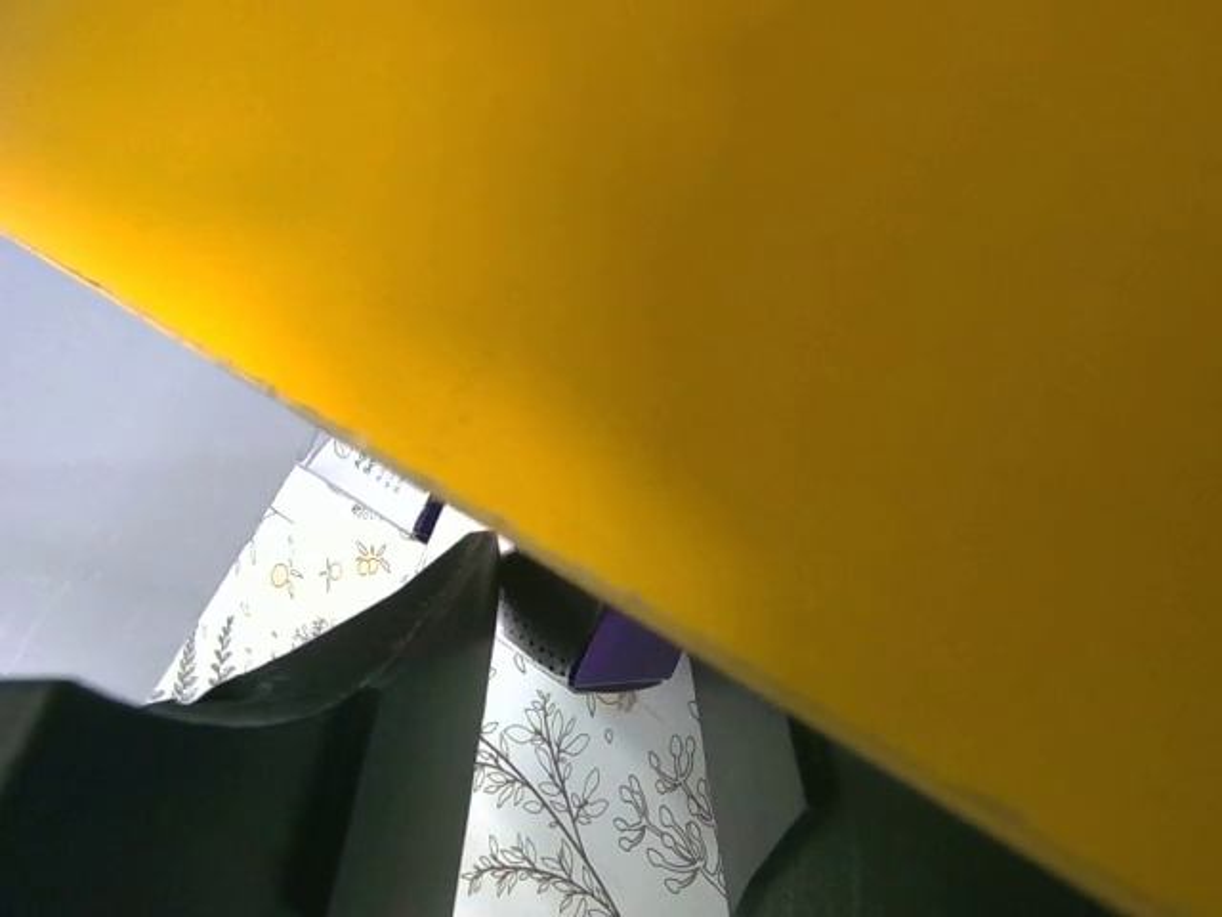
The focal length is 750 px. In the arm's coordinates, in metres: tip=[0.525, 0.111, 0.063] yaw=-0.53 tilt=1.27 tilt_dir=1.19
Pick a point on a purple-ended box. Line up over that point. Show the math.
Purple-ended box: pixel (615, 646)
Spot straight below the gripper: (589, 556)
Offset right in the image ~ 0.009 m
Offset up in the image ~ -0.019 m
Image right, in the arm's axes = (cos(yaw), sin(yaw)) = (cos(-0.53), sin(-0.53)) = (0.863, -0.506)
Image up, in the arm's axes = (-sin(yaw), cos(yaw)) = (0.506, 0.863)
Move = offset right * image right + offset up * image up = 0.009 * (0.863, -0.506) + (-0.019) * (0.506, 0.863) = (-0.002, -0.021) m
Target = tip + move = (0.525, 0.111) + (-0.002, -0.021) = (0.523, 0.090) m
Distance to move = sqrt((-0.002)**2 + (-0.021)**2) = 0.021 m
Already lined up (within 0.02 m)? 0.021 >= 0.02, so no
